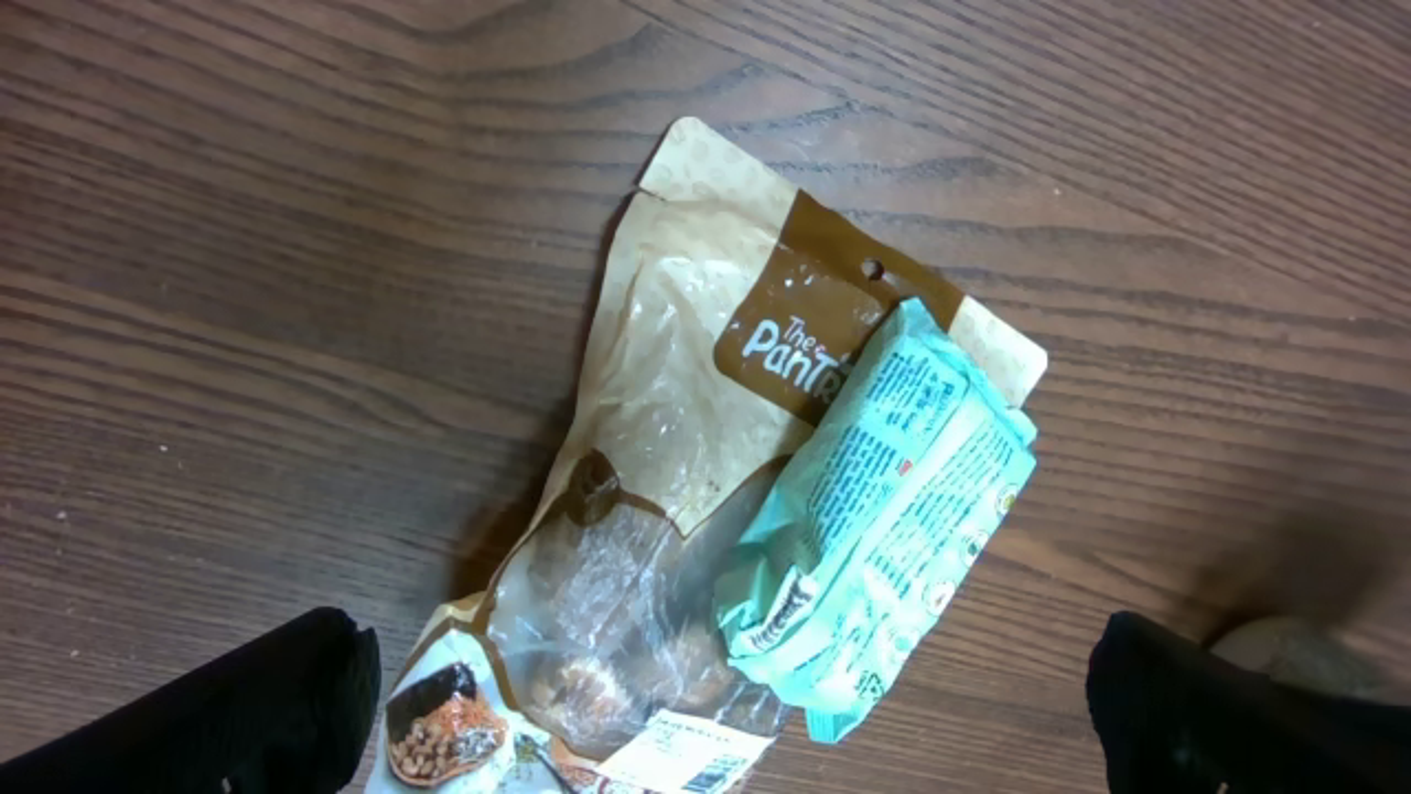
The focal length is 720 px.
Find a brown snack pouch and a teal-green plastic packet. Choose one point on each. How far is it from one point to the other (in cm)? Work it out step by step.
Brown snack pouch: pixel (752, 287), depth ≈ 21.4 cm
Teal-green plastic packet: pixel (909, 473), depth ≈ 21.5 cm
Offset in the image plane ≈ 7.3 cm
Depth offset = 21.5 - 21.4 = 0.1 cm
Distance = √(offset in the image plane² + depth offset²) = √(7.3² + 0.1²) = 7.3 cm
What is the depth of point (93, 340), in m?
0.205
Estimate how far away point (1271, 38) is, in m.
0.236
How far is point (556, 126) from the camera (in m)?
0.209
